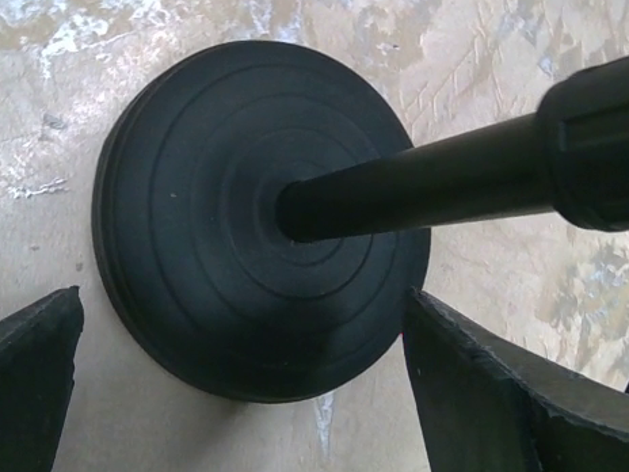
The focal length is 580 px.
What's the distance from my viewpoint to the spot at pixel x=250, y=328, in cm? approximately 16.5 centimetres
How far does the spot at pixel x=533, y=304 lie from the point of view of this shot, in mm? approximately 242 millimetres
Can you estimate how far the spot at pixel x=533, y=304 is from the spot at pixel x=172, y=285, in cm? approximately 15.3 centimetres
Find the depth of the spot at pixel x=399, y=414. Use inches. approximately 8.0 inches
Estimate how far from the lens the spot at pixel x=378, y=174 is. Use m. approximately 0.129 metres
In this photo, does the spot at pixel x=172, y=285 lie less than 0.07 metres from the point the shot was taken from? no
